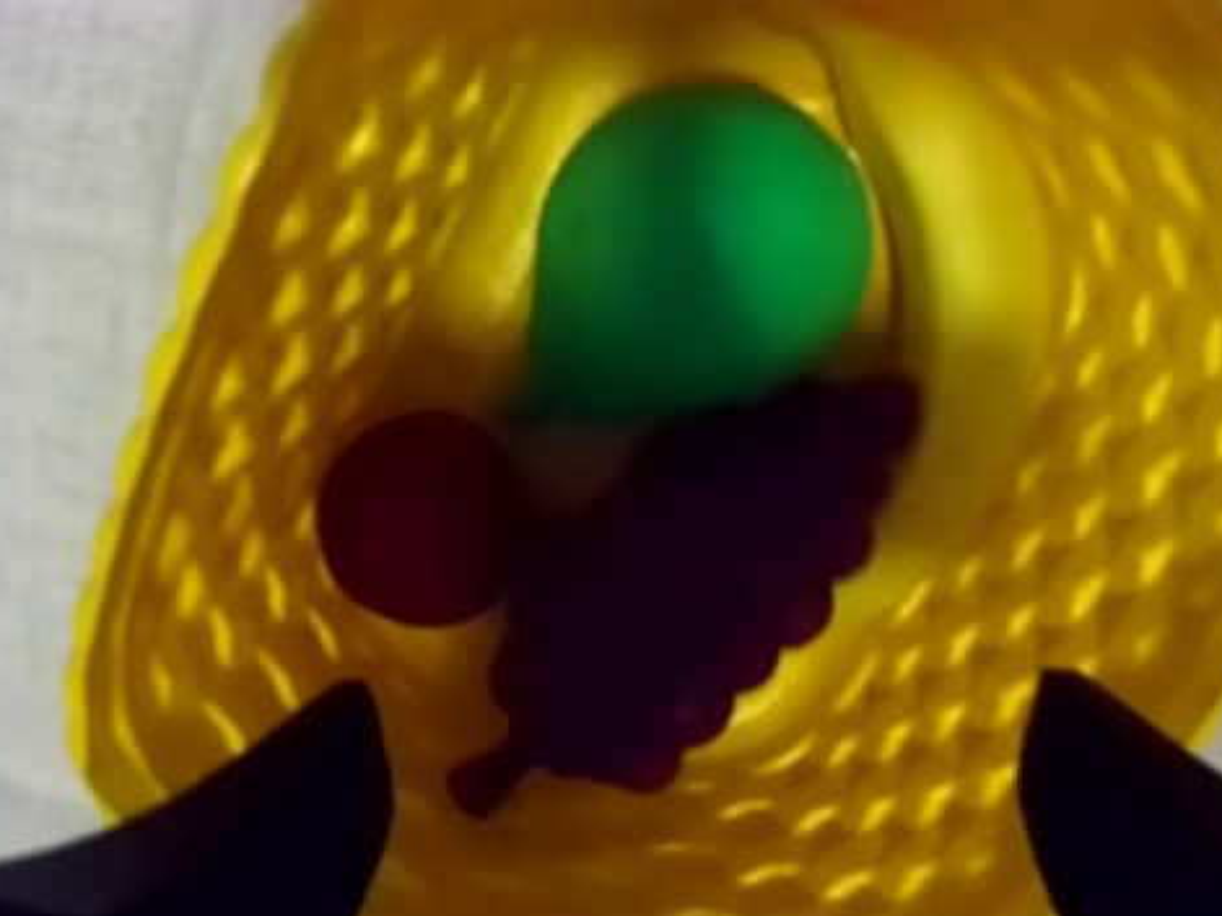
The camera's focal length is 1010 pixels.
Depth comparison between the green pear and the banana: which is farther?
The banana.
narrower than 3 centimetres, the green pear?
No.
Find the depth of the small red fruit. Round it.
20 centimetres.
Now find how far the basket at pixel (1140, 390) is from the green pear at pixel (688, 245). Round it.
10 centimetres.
